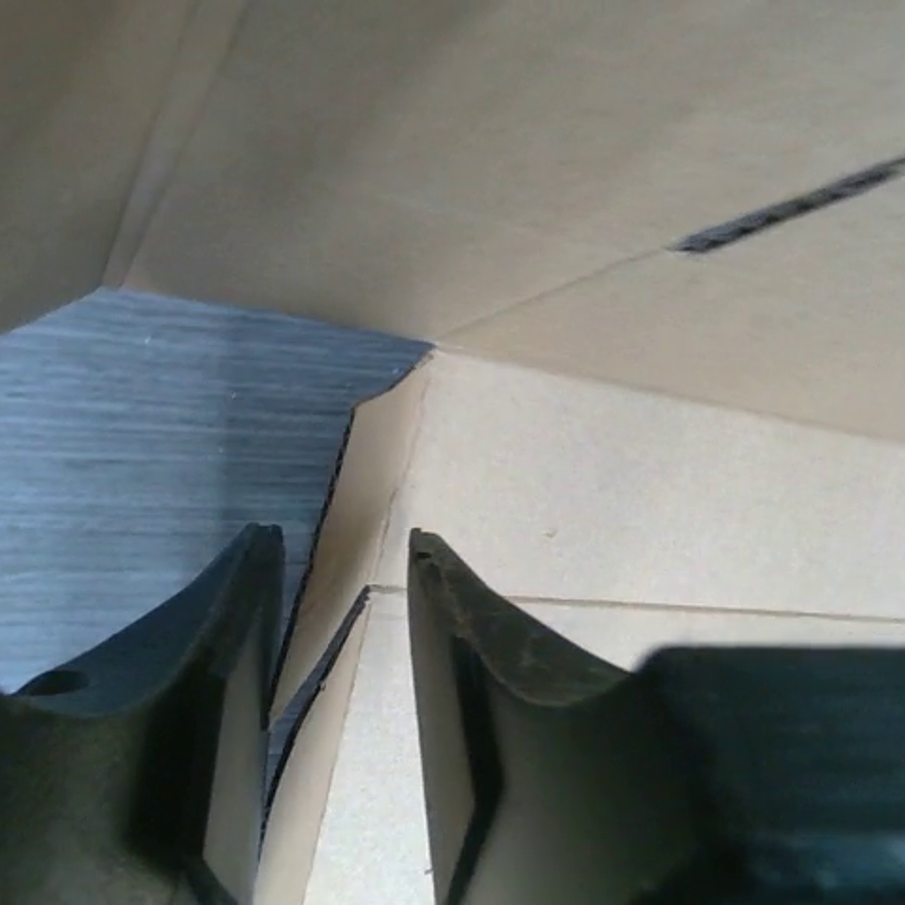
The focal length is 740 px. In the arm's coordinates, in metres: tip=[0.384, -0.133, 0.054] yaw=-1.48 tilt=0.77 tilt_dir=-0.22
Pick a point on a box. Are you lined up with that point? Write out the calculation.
Box: pixel (604, 447)
Going straight down, the gripper lands at: (302, 507)
Gap right in the image ~ 0.083 m
Gap up in the image ~ 0.012 m
Image right, in the arm's axes = (cos(yaw), sin(yaw)) = (cos(-1.48), sin(-1.48)) = (0.091, -0.996)
Image up, in the arm's axes = (-sin(yaw), cos(yaw)) = (0.996, 0.091)
Move = gap right * image right + gap up * image up = 0.083 * (0.091, -0.996) + 0.012 * (0.996, 0.091) = (0.020, -0.082) m
New position = tip + move = (0.384, -0.133) + (0.020, -0.082) = (0.404, -0.215) m
Distance to move = sqrt(0.020**2 + (-0.082)**2) = 0.084 m
Lined up (within 0.02 m)? 0.084 >= 0.02, so no
